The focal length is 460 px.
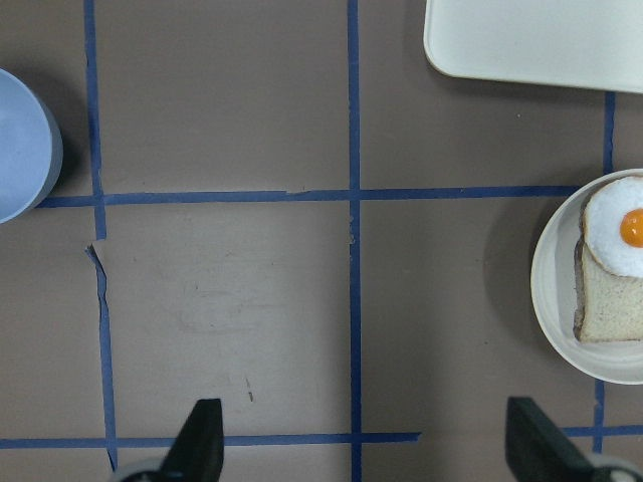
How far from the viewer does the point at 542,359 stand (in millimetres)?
457

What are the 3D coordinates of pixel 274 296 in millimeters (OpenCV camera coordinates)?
(-50, 55, 451)

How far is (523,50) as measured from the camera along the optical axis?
1.414ft

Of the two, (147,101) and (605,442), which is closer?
(147,101)

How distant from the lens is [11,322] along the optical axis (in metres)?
0.451

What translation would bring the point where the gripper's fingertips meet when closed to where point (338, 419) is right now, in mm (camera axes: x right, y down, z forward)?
(0, 119, 300)

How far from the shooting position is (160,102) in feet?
1.429

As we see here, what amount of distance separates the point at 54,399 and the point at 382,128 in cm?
41.5

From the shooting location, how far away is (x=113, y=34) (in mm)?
430

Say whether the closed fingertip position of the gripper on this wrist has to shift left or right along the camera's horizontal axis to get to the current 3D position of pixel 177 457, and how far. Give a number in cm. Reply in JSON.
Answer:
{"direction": "left", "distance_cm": 4.8}

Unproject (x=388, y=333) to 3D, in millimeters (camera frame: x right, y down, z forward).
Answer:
(61, 92, 454)

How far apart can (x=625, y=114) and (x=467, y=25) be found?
0.173 metres

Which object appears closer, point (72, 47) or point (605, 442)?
point (72, 47)

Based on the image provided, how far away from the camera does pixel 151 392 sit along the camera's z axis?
1.500ft

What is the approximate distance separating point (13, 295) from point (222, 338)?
0.677ft

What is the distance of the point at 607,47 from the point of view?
0.431 metres

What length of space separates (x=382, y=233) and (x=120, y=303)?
10.34 inches

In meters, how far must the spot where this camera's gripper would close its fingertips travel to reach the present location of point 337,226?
0.294

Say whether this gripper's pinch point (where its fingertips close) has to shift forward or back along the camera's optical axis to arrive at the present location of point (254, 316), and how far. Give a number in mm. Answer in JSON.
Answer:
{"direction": "forward", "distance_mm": 292}

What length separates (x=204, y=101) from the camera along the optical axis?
0.436 meters

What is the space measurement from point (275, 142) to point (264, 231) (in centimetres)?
8.5

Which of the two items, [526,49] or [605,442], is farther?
[605,442]

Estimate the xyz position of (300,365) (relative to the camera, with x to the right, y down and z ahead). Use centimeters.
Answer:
(-2.5, 12.3, 45.6)

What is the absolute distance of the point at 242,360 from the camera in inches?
17.93

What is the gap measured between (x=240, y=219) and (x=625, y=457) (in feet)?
1.486
